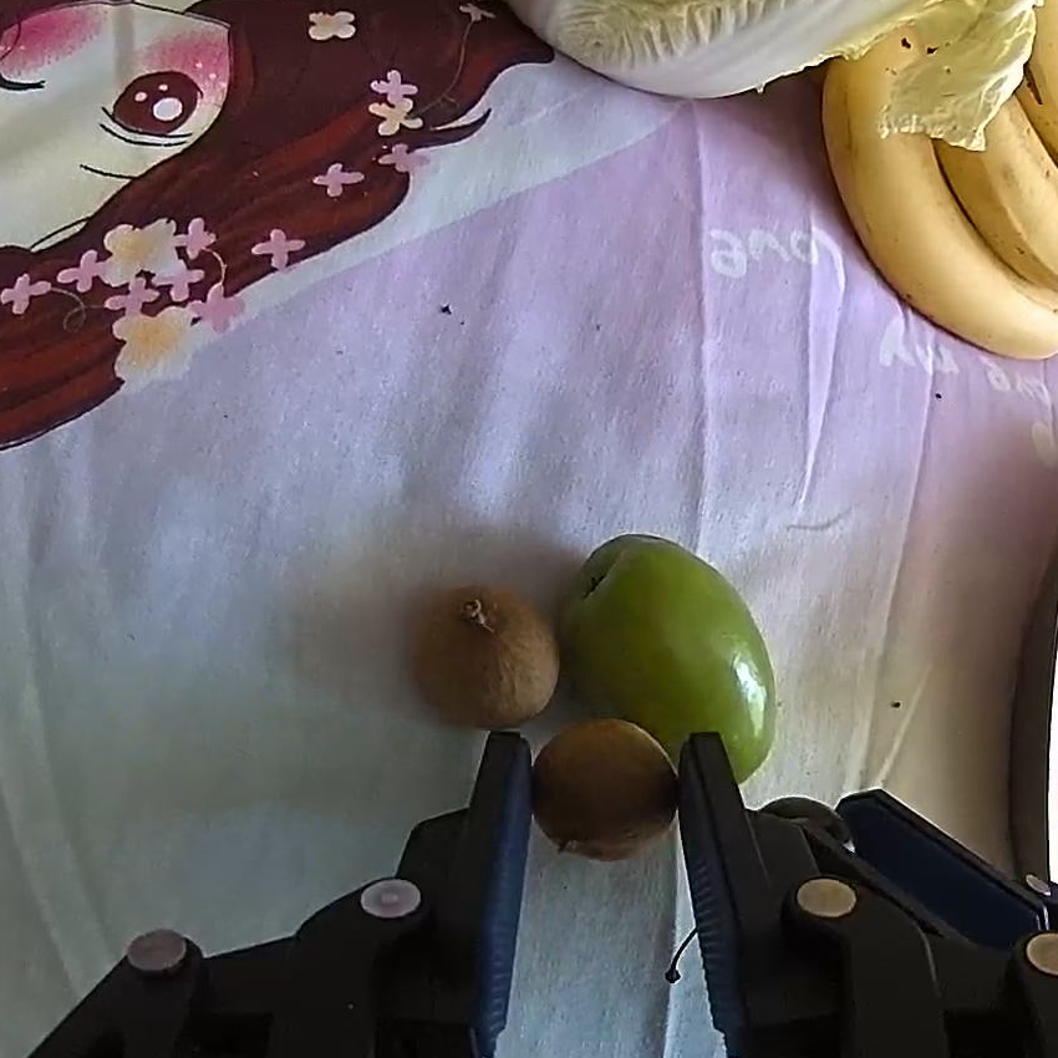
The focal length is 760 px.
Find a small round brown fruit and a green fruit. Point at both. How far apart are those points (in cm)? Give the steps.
Small round brown fruit: pixel (486, 651), depth ≈ 12.6 cm
Green fruit: pixel (659, 640), depth ≈ 13.1 cm
Gap in the image plane ≈ 2.9 cm
Depth gap = 13.1 - 12.6 = 0.5 cm
Total distance = √(gap in the image plane² + depth gap²) = √(2.9² + 0.5²) = 2.9 cm
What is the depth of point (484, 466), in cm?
15.0
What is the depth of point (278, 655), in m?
0.126
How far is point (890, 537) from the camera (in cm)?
19.9
